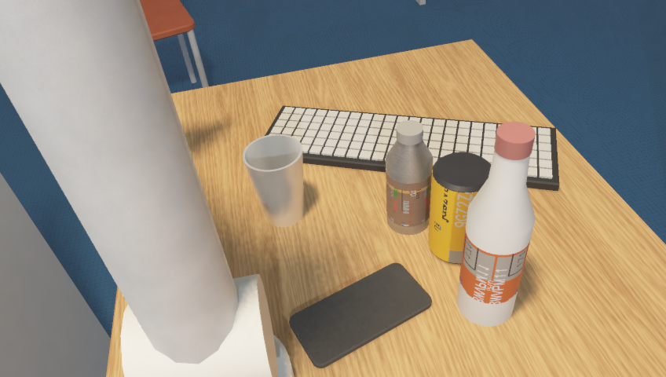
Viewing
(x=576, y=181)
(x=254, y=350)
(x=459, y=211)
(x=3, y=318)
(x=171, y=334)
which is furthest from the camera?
(x=3, y=318)

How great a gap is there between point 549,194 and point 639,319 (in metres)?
0.20

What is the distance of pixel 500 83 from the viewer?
0.90 meters

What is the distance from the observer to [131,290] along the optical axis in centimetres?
34.7

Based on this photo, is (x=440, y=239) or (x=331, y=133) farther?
(x=331, y=133)

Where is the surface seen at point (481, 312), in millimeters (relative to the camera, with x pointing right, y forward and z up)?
(154, 541, -129)

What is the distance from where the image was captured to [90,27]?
0.767 ft

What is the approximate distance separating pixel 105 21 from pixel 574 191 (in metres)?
0.63

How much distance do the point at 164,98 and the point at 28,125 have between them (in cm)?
6.8

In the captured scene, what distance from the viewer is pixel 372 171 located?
0.76 meters

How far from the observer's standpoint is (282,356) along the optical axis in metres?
0.51

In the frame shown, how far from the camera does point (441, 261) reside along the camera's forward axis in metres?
0.62

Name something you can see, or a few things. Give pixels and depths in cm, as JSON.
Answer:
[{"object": "cup", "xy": [279, 182], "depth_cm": 62.7}, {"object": "can", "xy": [453, 201], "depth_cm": 55.2}, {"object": "bottle", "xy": [498, 231], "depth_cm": 46.2}]

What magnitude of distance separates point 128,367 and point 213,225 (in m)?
0.14

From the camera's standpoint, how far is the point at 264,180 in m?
0.62

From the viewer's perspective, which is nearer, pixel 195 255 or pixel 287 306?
pixel 195 255

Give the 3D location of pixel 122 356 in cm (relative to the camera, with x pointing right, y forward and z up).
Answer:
(-16.2, 40.2, -12.9)

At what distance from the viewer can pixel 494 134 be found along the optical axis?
771mm
